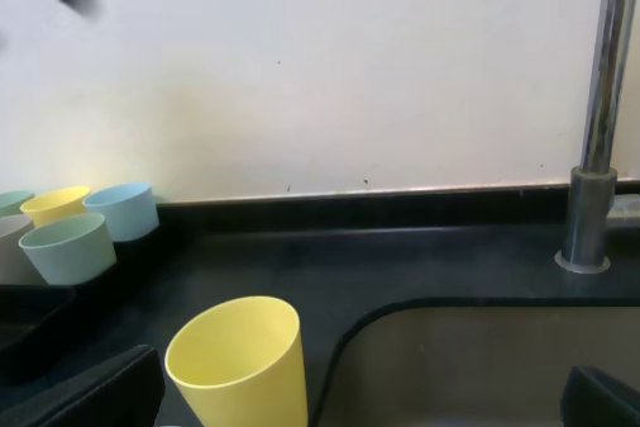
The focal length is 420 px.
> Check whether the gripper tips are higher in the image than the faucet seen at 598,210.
No.
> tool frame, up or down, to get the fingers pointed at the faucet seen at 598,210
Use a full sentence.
To aim directly at the faucet seen at 598,210, the end effector must shift, in its own frame, down.
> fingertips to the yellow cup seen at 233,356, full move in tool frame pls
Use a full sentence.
Using the gripper's own axes, the move from the fingertips to the yellow cup seen at 233,356 is 8.6 cm left, 12.2 cm down and 12.7 cm forward.
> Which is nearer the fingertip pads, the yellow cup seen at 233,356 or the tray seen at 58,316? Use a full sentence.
Of the two candidates, the yellow cup seen at 233,356 and the tray, the one nearest the TCP is the yellow cup.
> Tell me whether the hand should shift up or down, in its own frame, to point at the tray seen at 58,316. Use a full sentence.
In the gripper's own frame, the vertical direction toward the tray seen at 58,316 is down.
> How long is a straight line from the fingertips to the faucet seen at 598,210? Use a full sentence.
Measured from the fingertips, the faucet seen at 598,210 is 34.5 cm away.
